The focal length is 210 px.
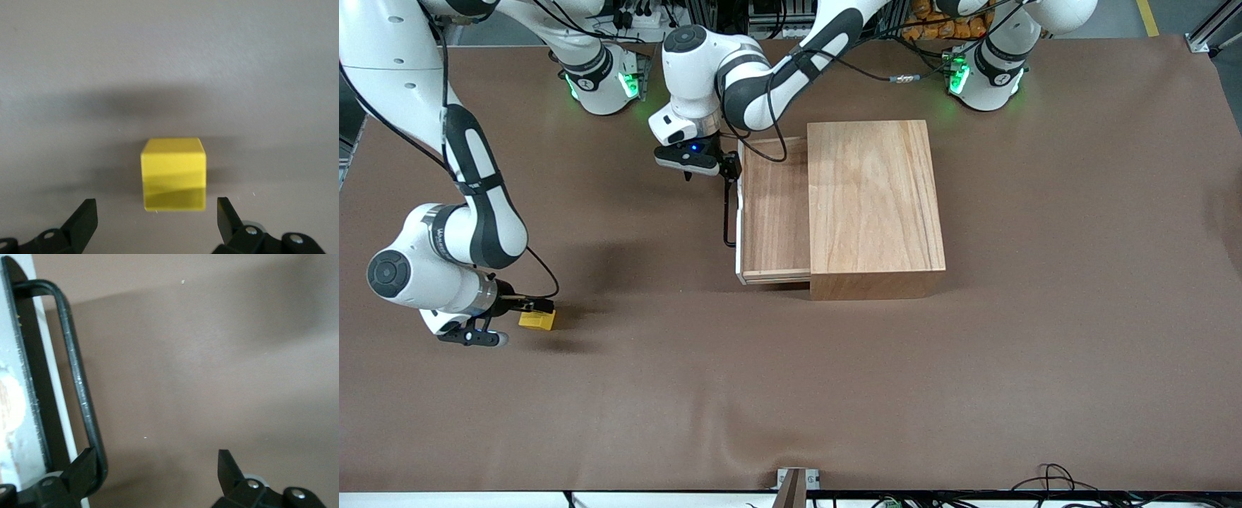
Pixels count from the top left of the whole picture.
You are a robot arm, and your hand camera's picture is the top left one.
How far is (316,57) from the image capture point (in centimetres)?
18.8

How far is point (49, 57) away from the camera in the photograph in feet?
0.640

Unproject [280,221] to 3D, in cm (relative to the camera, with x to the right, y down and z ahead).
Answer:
(12.0, 10.3, 22.2)

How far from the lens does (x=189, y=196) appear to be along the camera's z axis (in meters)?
0.170

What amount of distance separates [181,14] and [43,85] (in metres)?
0.149

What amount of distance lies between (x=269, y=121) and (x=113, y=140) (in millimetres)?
157

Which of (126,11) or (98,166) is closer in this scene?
(126,11)

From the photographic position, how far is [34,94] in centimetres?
20.3

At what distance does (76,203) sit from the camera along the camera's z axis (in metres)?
0.226

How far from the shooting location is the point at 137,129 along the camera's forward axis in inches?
8.13

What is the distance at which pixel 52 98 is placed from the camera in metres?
0.203

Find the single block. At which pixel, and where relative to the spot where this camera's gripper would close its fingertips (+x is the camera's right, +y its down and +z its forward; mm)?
[173,173], offset (13, -22, 4)

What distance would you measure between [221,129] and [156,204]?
0.094 m

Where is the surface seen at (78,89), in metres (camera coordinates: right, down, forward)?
(-0.090, -0.037, 0.200)

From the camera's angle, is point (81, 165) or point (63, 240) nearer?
point (63, 240)

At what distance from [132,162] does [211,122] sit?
91mm

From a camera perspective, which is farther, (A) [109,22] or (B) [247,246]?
(A) [109,22]

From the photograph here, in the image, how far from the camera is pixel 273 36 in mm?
185
